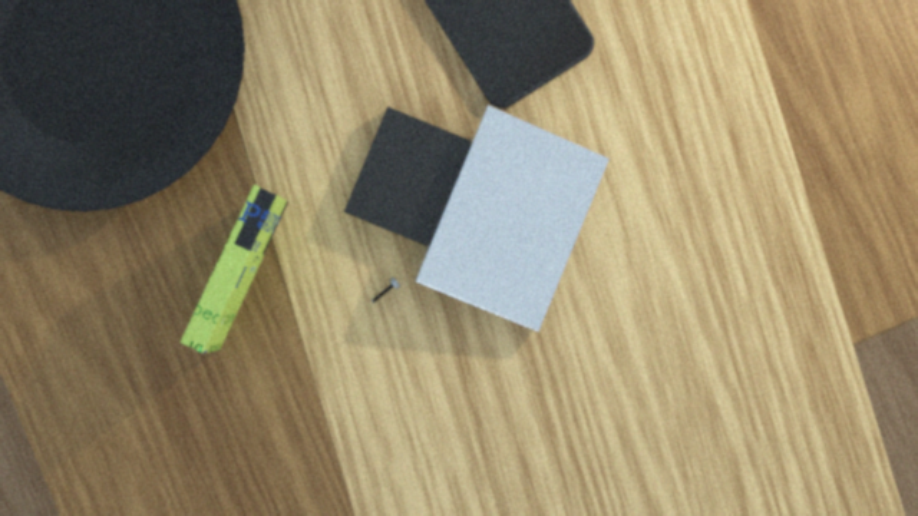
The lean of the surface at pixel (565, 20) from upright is 90 deg.
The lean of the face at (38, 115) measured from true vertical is 90 deg.
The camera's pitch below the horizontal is 88 deg.
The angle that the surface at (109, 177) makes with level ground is 28 deg.
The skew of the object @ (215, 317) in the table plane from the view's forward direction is 22 deg.
